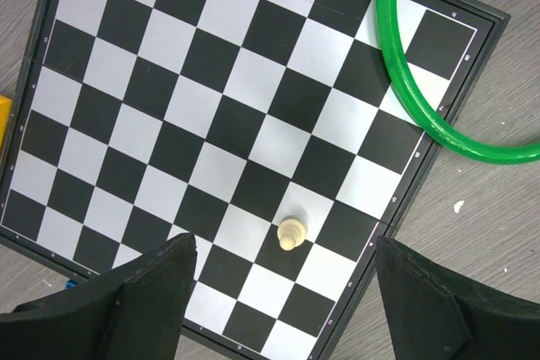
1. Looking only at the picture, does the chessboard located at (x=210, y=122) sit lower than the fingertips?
No
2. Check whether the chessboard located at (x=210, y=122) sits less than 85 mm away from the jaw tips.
No
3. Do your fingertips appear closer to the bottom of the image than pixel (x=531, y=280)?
No
